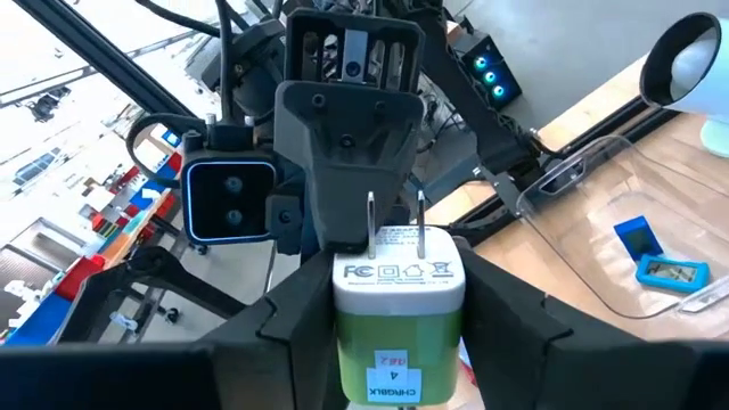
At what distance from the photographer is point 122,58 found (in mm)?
516

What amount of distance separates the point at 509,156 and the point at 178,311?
15.456 feet

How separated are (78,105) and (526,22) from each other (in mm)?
4593

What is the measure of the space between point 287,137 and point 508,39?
3.682 meters

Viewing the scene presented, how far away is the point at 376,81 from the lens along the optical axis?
0.557 feet

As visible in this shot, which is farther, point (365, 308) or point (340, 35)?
point (340, 35)

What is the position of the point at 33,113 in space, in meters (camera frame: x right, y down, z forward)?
(-3.309, -0.905, 3.681)

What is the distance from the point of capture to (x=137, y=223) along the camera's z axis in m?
3.915

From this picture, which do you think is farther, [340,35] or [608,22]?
[608,22]

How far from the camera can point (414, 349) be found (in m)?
0.093

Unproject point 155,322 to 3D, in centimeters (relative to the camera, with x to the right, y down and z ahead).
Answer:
(-242.2, 139.4, 428.4)

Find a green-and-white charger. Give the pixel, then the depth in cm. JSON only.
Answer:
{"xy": [398, 319], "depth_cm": 8.9}

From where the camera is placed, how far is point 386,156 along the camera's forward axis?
13.4 centimetres

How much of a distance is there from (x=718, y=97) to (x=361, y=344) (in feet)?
1.808

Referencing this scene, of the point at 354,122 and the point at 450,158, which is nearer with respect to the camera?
the point at 354,122

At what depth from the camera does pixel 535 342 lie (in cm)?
6.2

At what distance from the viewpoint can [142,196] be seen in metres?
4.199

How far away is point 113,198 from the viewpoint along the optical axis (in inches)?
159.61
